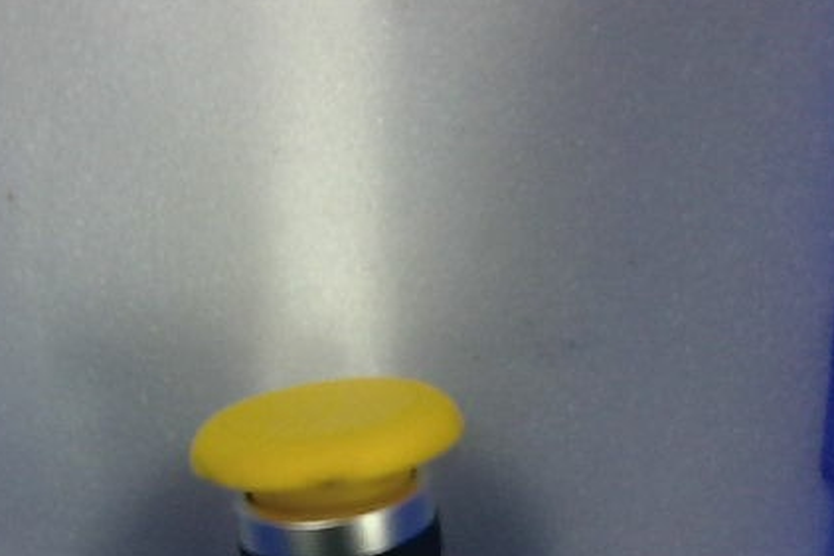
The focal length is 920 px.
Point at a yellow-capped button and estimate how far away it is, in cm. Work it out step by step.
Position in the image: (336, 446)
Opposite edges: (193, 467), (462, 428)
Size in the image = sqrt((462 - 193)**2 + (467 - 428)**2) = 272 px
Actual size ~ 4.1 cm
Depth = focal length * actual size / size in the image = 920 * 4.1 / 272 = 13.9 cm
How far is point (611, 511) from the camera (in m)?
0.164
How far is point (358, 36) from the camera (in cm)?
14.6
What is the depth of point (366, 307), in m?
0.155
